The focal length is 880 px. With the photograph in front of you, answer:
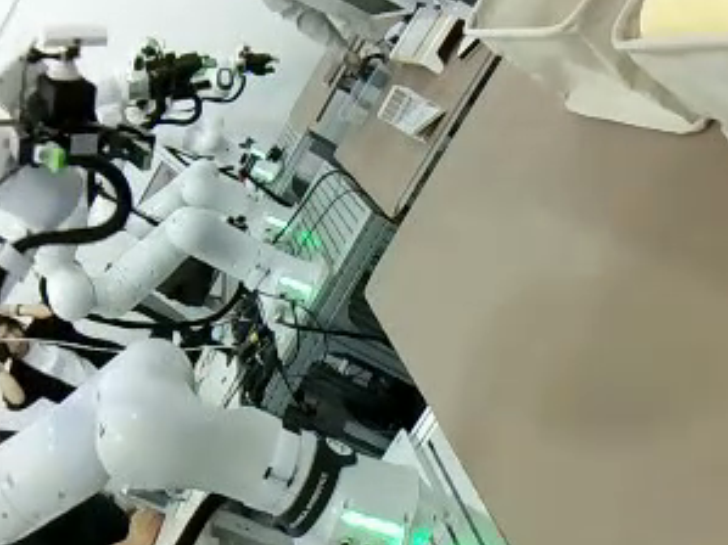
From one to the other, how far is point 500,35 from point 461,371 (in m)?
0.299

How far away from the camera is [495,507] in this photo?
61.8 cm

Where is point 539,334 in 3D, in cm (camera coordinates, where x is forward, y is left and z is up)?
(68.8, -13.8, -4.8)

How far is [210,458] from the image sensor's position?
0.964 m

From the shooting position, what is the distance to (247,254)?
2140 mm

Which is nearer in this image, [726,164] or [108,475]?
[726,164]

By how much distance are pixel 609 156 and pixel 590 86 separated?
0.213 ft

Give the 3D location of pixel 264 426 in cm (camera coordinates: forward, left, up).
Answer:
(102.1, 11.9, -17.9)

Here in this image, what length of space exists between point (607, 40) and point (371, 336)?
5.649ft

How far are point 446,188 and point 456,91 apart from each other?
1037mm

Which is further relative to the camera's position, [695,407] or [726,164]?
[726,164]

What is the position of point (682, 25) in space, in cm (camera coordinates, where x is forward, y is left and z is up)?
(46.5, -17.6, 14.3)

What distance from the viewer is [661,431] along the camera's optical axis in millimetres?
496

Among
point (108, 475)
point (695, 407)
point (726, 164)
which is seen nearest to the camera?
point (695, 407)

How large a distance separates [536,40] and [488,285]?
9.95 inches

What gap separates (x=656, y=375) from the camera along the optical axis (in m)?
0.526

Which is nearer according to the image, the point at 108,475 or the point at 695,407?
the point at 695,407

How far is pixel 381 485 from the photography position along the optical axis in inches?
41.22

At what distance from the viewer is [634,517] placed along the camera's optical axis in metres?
0.479

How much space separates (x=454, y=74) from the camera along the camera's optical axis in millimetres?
2124

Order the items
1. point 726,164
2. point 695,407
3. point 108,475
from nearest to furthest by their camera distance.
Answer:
point 695,407 → point 726,164 → point 108,475

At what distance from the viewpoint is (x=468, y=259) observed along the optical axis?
901mm

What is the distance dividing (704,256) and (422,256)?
1.692 ft
